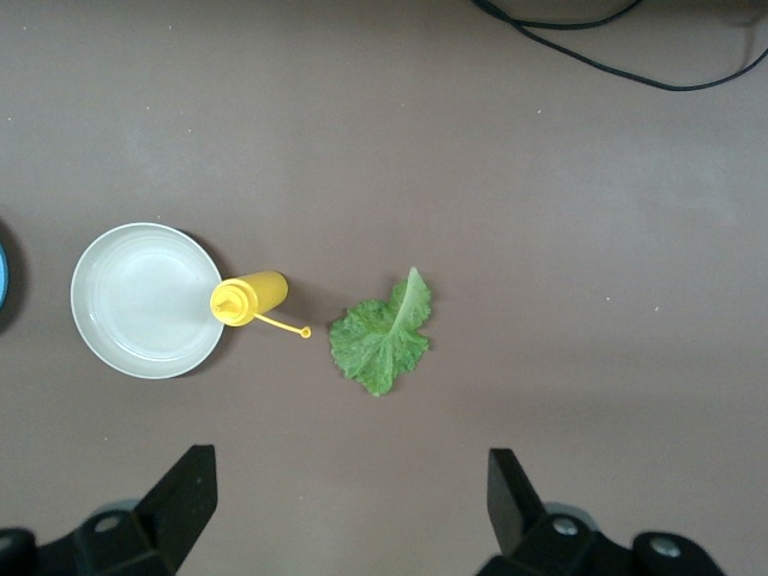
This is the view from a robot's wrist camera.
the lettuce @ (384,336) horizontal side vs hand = right
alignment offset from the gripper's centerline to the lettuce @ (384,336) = 12 millimeters right, 48 millimeters down
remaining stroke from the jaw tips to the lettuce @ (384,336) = 420 millimeters
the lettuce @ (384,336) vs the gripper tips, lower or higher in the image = higher
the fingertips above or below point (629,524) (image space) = above
